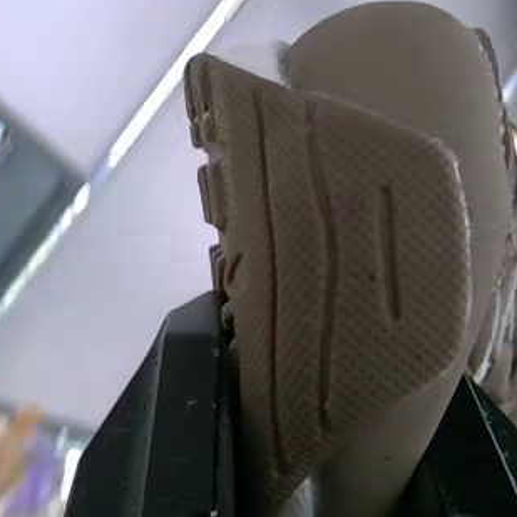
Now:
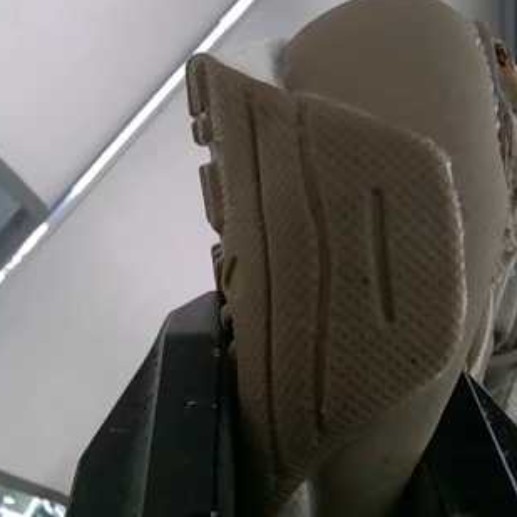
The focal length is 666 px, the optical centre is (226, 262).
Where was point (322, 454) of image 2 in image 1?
on the gripper
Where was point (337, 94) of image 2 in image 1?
on the gripper
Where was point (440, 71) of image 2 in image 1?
on the gripper
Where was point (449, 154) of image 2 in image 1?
on the gripper
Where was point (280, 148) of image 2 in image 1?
on the gripper
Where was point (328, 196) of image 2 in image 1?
on the gripper
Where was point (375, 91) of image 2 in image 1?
on the gripper
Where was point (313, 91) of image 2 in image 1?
on the gripper
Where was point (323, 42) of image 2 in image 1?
on the gripper
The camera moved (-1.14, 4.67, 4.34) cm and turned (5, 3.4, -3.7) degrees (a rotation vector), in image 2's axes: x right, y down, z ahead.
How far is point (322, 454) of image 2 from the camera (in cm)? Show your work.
In image 1: it moves with the camera, so can't triangulate
Depth by eye ≈ 6.2 cm
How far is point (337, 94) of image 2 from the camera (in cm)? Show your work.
In image 1: it moves with the camera, so can't triangulate
Depth by eye ≈ 6.6 cm
